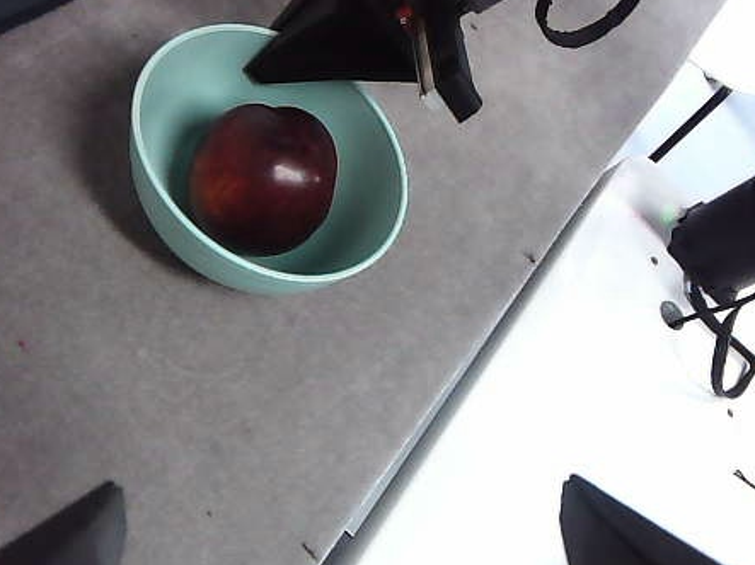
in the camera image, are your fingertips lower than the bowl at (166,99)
Yes.

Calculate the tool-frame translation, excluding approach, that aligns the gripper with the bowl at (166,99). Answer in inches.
In the end effector's frame, pointing the fingers straight at the bowl at (166,99) calls for a shift of 3.0in to the left and 1.6in up.

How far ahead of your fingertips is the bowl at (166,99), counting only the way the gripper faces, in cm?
22.8cm or so.

